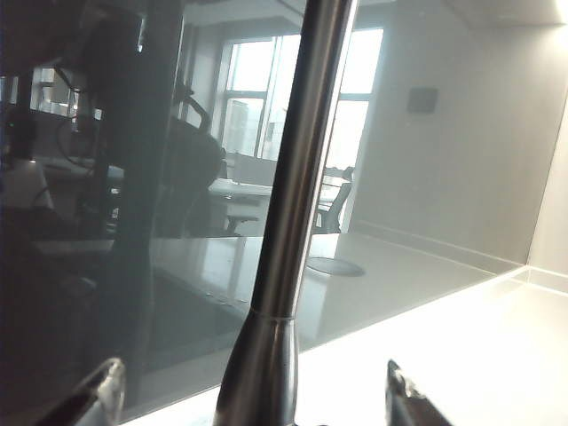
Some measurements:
What's the approach-axis offset to the pipe seen at (257, 395) from the fingertips?
=> I'd say 2.5 inches.
